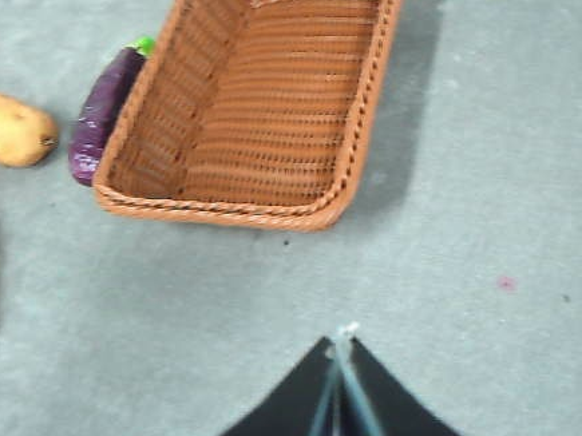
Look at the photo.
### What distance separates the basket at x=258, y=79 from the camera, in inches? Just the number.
20.6

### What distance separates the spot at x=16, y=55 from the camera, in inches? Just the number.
25.2

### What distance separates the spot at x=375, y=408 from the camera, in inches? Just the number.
3.6

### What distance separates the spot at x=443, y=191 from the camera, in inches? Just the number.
16.7

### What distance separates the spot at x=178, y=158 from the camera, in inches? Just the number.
19.6

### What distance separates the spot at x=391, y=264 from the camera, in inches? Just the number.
16.1

